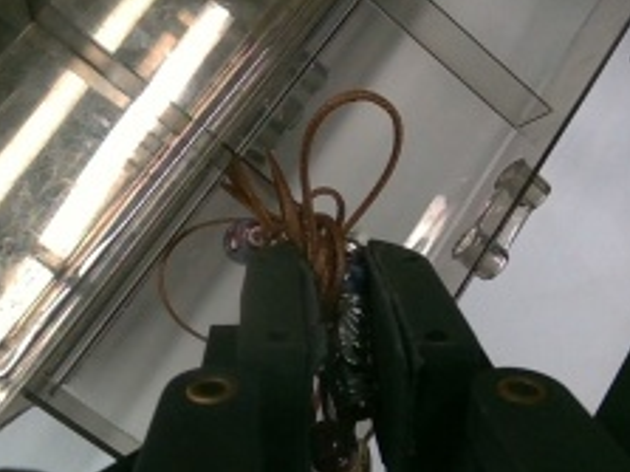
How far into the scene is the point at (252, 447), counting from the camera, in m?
Roughly 0.06m

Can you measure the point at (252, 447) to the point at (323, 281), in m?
Roughly 0.05m

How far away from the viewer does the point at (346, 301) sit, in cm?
Roughly 11cm

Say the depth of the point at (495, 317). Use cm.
Roughly 27cm

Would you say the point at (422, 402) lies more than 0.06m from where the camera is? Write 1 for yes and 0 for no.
1

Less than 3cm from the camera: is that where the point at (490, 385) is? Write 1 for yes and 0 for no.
0

